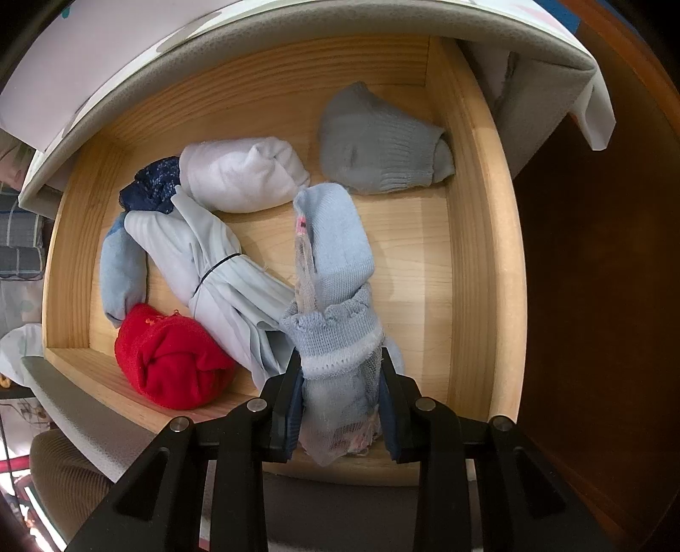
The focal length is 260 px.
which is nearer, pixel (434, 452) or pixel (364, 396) pixel (434, 452)
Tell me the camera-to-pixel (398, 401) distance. 7.8 cm
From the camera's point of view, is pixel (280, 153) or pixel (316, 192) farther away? pixel (280, 153)
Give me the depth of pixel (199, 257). 13.9 cm
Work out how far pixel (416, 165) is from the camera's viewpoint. 13.7 cm
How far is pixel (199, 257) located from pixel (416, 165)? 14.0 cm
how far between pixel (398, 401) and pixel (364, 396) 2.4 cm
